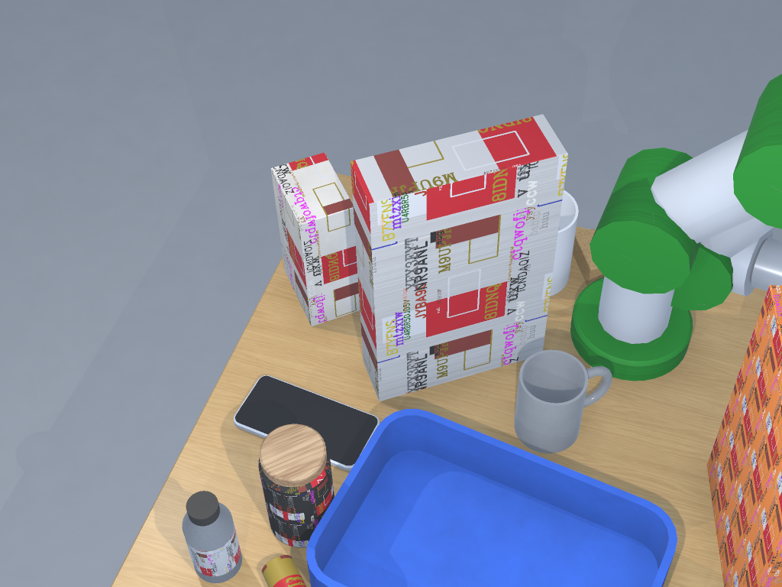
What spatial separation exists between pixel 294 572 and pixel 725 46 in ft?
6.435

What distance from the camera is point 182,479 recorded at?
4.071ft

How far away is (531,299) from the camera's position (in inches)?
49.16

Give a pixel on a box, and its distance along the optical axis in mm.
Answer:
[317, 238], 1262 mm

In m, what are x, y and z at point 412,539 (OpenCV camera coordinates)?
(0.021, 0.248, 1.187)

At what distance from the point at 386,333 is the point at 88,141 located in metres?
1.515

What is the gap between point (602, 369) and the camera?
122.7 cm

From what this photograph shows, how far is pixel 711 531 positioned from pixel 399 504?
317 mm

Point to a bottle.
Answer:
(211, 538)

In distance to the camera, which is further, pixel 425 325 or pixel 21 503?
pixel 21 503

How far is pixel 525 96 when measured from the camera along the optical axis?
8.513ft

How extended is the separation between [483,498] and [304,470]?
0.221m

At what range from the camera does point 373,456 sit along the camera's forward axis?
119.3 centimetres

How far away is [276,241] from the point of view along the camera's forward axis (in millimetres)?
2333

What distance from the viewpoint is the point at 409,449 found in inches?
49.34

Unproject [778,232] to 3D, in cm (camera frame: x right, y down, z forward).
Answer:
(76.4, -12.0, 231.9)

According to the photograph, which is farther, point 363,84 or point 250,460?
point 363,84

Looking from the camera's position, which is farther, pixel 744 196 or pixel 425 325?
pixel 425 325

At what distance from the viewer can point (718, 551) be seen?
46.25 inches
